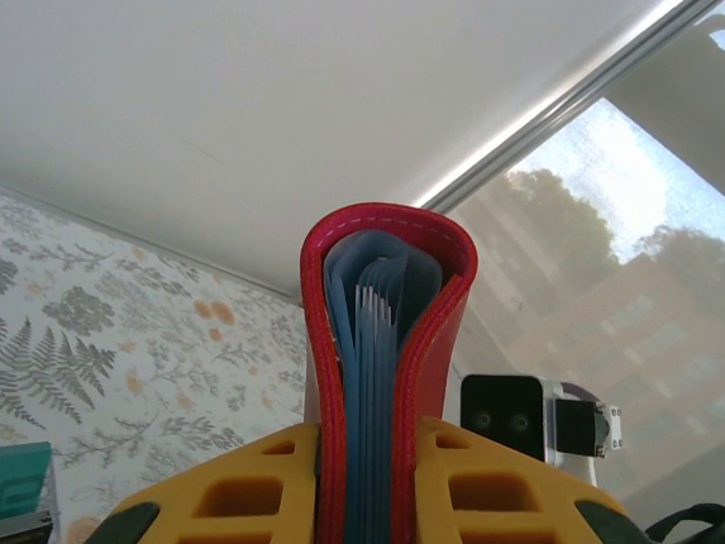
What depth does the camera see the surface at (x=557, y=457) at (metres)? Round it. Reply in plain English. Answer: Depth: 0.21 m.
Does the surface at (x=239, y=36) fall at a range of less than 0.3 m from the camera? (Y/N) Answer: N
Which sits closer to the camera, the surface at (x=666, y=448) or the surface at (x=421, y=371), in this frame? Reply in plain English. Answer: The closer one is the surface at (x=421, y=371).
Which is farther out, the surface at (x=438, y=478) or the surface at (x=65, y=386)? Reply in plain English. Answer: My answer is the surface at (x=65, y=386).
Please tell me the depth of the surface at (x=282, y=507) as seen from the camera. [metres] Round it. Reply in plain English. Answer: The camera is 0.06 m from the surface at (x=282, y=507).
